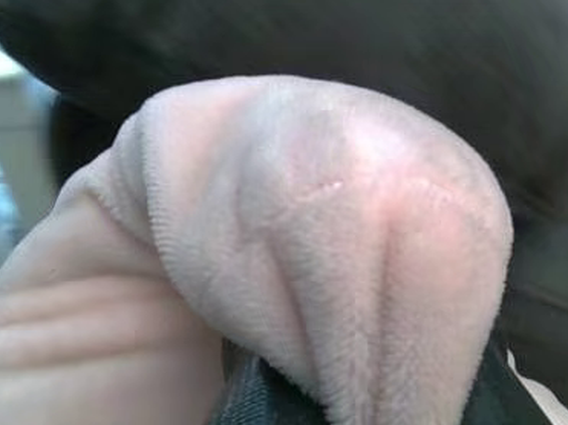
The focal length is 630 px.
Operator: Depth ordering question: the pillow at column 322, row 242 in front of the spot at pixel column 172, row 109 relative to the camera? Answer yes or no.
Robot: Yes
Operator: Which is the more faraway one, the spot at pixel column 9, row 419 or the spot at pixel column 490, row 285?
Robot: The spot at pixel column 9, row 419
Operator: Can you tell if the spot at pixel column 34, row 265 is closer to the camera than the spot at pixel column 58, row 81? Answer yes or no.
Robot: Yes
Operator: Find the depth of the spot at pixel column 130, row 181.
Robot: 10.5 cm
